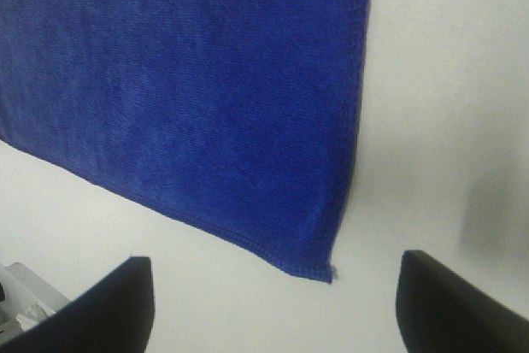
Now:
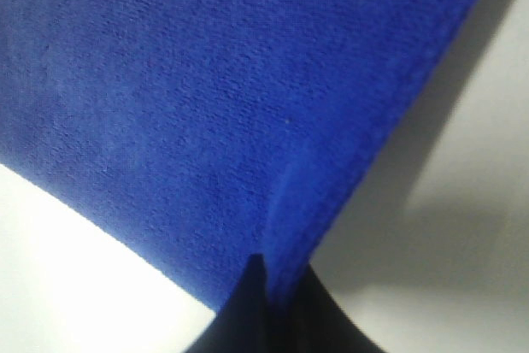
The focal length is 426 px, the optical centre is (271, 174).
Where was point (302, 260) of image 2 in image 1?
on the gripper
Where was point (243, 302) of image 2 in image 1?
on the gripper
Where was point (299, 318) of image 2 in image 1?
on the gripper
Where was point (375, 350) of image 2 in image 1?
on the gripper
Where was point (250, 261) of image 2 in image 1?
on the gripper
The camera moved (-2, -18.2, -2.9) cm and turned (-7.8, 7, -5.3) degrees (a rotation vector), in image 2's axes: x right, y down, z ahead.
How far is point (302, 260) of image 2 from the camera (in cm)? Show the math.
Same point in image 1: it moves with the camera, so can't triangulate
Estimated depth ~ 10.9 cm
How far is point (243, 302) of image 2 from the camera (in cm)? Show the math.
Same point in image 1: it moves with the camera, so can't triangulate
Estimated depth ~ 8.9 cm
